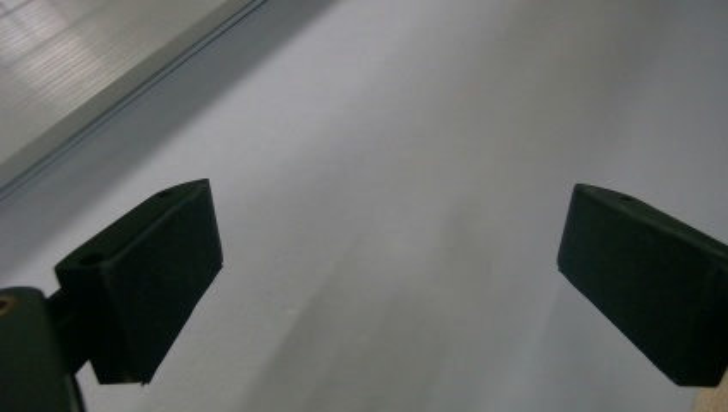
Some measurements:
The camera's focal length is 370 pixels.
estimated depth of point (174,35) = 0.204 metres
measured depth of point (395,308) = 0.134 metres
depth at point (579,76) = 0.187 metres
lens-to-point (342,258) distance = 0.145 metres
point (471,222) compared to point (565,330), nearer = Point (565,330)
